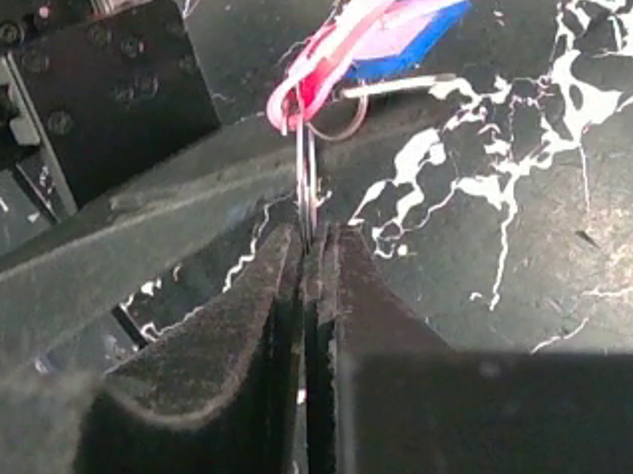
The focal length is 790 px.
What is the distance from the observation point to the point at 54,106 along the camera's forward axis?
17.9 centimetres

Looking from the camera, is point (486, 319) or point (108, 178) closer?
point (108, 178)

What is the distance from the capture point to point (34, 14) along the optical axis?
19.2 cm

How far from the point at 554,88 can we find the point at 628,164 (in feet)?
0.124

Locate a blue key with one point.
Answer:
[413,30]

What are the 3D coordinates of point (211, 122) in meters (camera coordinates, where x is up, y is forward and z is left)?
(0.031, 0.212, 0.028)

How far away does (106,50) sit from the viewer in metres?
0.187

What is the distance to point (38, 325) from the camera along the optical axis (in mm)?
161

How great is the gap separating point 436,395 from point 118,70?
172mm

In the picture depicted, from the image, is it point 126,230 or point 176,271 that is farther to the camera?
point 176,271

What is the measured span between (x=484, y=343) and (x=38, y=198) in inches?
10.44

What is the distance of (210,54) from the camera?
361 mm

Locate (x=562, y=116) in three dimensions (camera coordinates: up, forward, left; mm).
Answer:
(44, 280, -90)

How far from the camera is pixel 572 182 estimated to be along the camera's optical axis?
28.3 cm

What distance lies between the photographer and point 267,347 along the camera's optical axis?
0.088m

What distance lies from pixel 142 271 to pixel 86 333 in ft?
0.969

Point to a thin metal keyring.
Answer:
(309,172)

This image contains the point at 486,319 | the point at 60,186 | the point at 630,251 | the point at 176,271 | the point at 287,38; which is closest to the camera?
the point at 60,186

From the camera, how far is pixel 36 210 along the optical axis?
44.9cm
